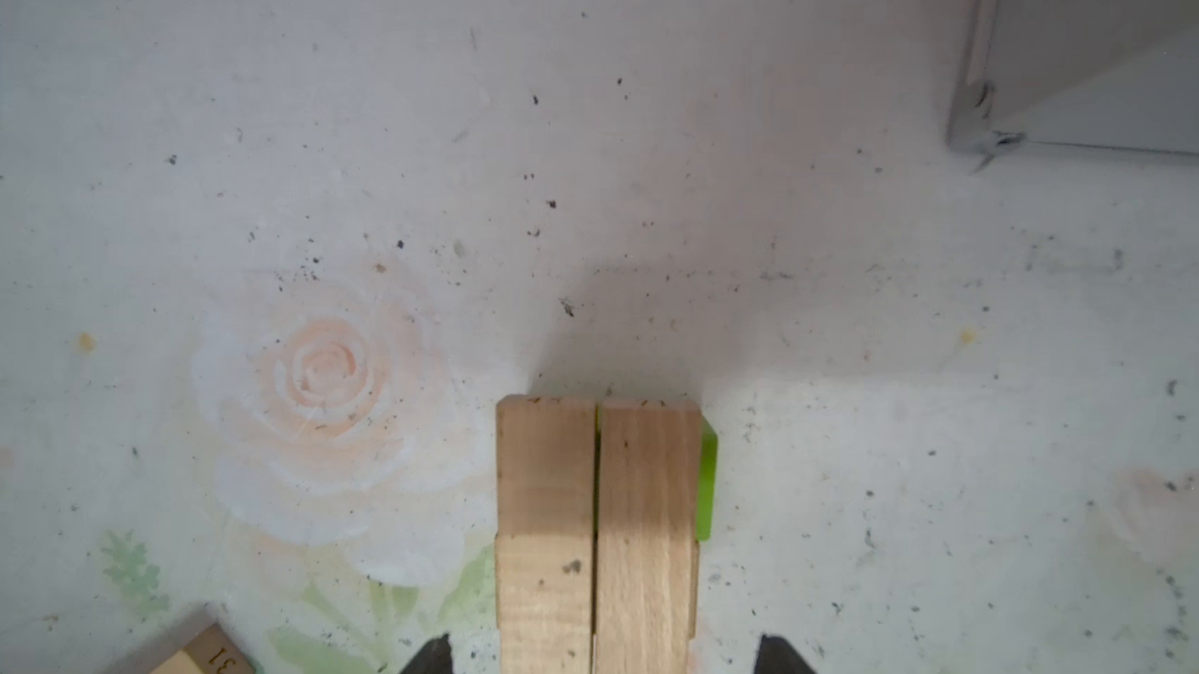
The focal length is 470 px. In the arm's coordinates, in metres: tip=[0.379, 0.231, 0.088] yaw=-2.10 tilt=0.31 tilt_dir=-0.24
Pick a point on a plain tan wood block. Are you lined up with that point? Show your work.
Plain tan wood block: at (205, 673)
Going straight down, the gripper lands at: (610, 579)
Gap right in the image ≈ -0.148 m
Gap up in the image ≈ -0.056 m
Image right, in the arm's axes = (cos(yaw), sin(yaw)) = (cos(-2.10), sin(-2.10)) = (-0.505, -0.863)
Image up, in the arm's axes = (-sin(yaw), cos(yaw)) = (0.863, -0.505)
Move = gap right × image right + gap up × image up = -0.148 × (-0.505, -0.863) + (-0.056) × (0.863, -0.505) = (0.026, 0.156) m
New position = tip + move = (0.379, 0.231) + (0.026, 0.156) = (0.405, 0.387) m
Length of the move = √(0.026² + 0.156²) = 0.158 m
Lined up (within 0.02 m)? 0.158 ≥ 0.02, so no
